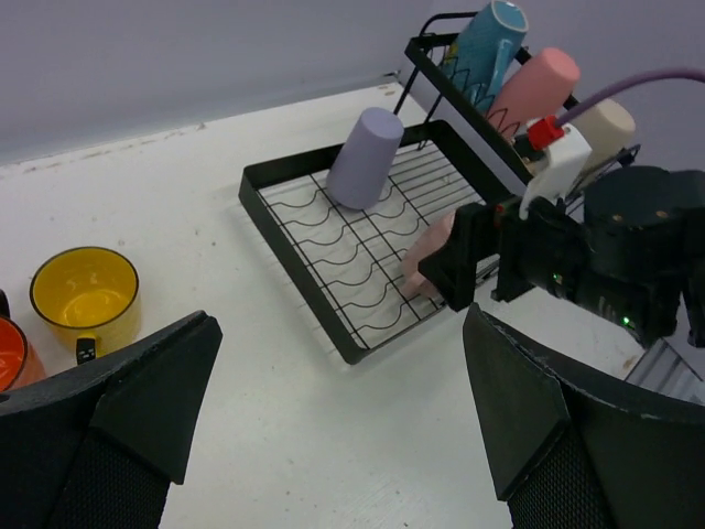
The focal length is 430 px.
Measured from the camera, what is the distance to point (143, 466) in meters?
0.102

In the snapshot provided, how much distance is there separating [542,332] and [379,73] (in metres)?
0.613

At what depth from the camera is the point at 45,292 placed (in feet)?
1.309

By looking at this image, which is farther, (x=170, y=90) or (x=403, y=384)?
(x=170, y=90)

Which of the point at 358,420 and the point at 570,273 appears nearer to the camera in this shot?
the point at 570,273

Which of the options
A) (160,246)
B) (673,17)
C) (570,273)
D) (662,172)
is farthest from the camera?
(673,17)

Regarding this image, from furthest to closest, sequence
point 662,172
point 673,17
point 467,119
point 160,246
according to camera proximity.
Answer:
point 673,17, point 160,246, point 467,119, point 662,172

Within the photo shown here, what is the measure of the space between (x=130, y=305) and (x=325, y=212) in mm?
310

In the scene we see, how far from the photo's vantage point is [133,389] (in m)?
0.095

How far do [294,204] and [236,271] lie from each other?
137 millimetres

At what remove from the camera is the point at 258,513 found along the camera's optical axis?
0.422m

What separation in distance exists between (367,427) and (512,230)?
0.952 feet

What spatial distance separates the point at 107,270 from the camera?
1.440 ft

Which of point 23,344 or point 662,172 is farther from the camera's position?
point 23,344

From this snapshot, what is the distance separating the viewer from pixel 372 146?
1.837ft

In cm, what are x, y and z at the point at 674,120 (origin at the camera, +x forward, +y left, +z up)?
(62.4, -46.4, 21.6)

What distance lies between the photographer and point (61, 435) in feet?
0.239

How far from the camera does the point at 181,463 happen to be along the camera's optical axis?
123 mm

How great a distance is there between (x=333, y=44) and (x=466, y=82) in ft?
1.104

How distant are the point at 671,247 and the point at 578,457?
0.241 meters

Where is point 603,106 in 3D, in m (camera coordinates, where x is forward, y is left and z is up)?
(0.458, -0.263, 0.174)

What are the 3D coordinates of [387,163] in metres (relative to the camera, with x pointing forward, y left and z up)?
(0.591, -0.038, 0.143)

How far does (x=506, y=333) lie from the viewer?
11.5cm
